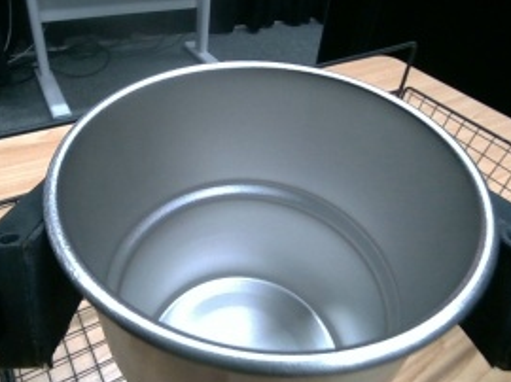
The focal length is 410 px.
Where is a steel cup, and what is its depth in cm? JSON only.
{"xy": [269, 222], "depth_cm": 10.9}
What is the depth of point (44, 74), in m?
1.642
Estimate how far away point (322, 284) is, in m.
0.105
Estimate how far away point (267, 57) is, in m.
2.072
